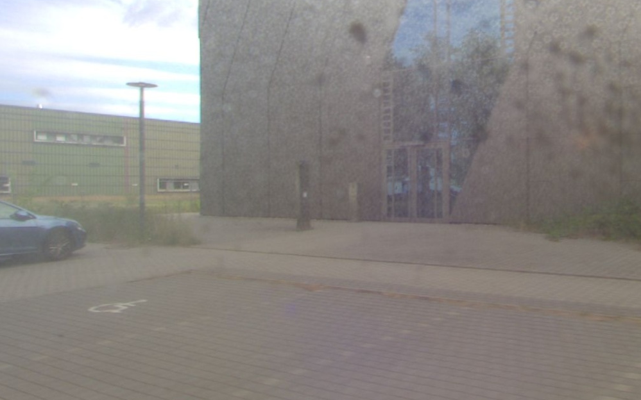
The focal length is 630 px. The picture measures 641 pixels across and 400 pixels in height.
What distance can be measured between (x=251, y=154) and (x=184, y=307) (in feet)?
57.6

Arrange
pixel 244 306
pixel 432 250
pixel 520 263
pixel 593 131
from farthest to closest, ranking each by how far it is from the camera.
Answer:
pixel 593 131
pixel 432 250
pixel 520 263
pixel 244 306

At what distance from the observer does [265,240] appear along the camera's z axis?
17.1m

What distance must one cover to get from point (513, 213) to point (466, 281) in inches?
370

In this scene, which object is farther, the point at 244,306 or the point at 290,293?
the point at 290,293

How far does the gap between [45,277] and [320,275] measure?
4.81 m

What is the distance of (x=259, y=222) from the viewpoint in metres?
23.2

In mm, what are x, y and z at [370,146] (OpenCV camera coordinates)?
(1772, -1798, 21875)

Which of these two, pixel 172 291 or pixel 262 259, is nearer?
pixel 172 291

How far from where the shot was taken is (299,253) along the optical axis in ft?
45.6

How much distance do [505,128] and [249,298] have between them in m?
11.6

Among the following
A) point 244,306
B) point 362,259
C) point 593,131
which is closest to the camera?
point 244,306

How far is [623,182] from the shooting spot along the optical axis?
15866mm

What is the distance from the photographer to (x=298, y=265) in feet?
39.3

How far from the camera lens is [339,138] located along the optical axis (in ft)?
75.0

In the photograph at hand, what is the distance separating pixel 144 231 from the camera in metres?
18.0

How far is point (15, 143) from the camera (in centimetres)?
7646

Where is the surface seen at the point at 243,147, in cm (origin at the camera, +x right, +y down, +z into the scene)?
(-302, -204, 2649)

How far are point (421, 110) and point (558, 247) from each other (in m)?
38.2

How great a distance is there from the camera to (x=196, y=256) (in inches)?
553

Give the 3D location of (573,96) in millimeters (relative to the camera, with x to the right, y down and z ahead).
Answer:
(7080, -2807, 16801)

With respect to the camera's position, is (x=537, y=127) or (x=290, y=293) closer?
(x=290, y=293)

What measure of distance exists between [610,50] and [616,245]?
600 centimetres
